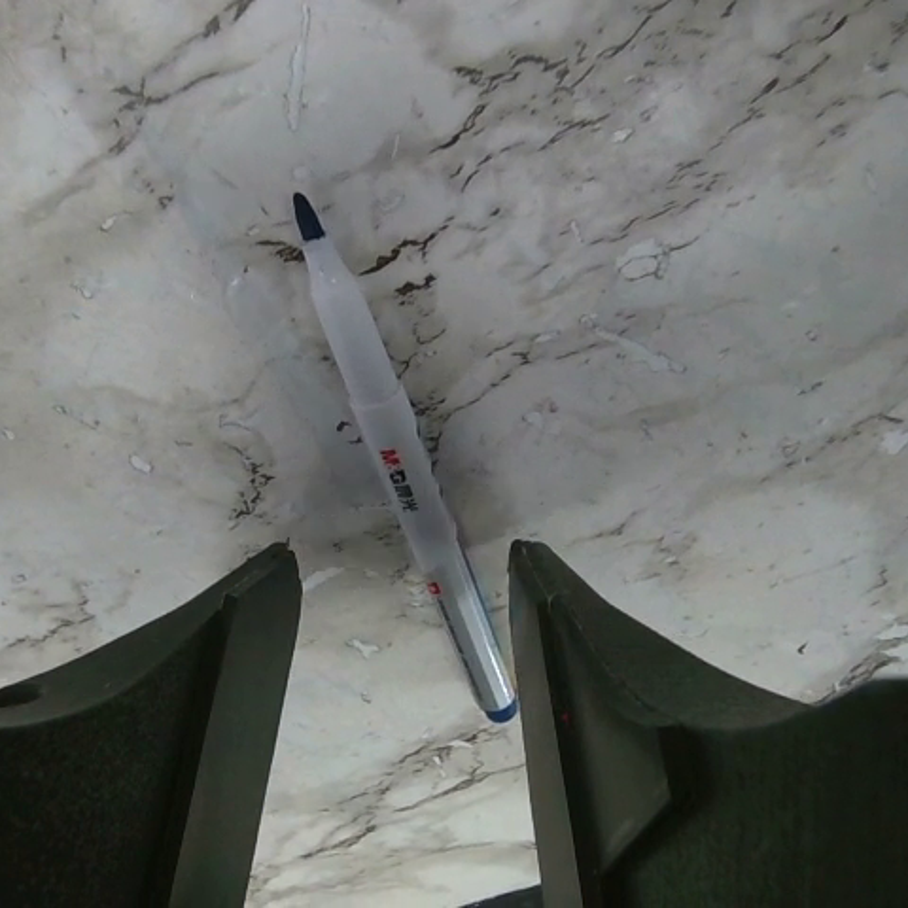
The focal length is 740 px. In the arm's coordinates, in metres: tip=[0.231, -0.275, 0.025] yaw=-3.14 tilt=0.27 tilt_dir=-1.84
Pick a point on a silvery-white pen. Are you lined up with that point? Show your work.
Silvery-white pen: at (383, 411)
Going straight down, the gripper lands at: (402, 553)
Gap right in the image ≈ -0.003 m
Gap up in the image ≈ 0.034 m
Image right, in the arm's axes = (cos(yaw), sin(yaw)) = (cos(-3.14), sin(-3.14)) = (-1.000, -0.002)
Image up, in the arm's axes = (-sin(yaw), cos(yaw)) = (0.002, -1.000)
Move = gap right * image right + gap up * image up = -0.003 * (-1.000, -0.002) + 0.034 * (0.002, -1.000) = (0.003, -0.034) m
Target = tip + move = (0.231, -0.275) + (0.003, -0.034) = (0.234, -0.309) m
Length of the move = sqrt(0.003^2 + (-0.034)^2) = 0.034 m
Lined up (within 0.02 m)? 0.034 >= 0.02, so no
